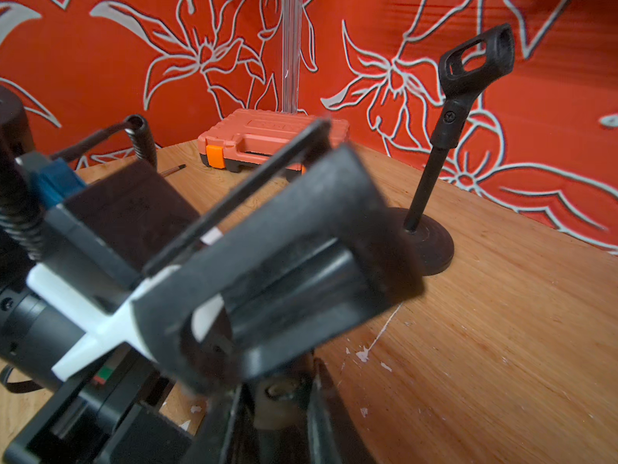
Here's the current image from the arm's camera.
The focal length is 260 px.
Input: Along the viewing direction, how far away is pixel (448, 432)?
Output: 21.6cm
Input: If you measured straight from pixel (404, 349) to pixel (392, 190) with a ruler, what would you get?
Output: 28.1cm
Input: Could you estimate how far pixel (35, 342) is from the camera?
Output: 10.6cm
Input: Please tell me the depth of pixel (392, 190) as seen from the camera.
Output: 47.7cm
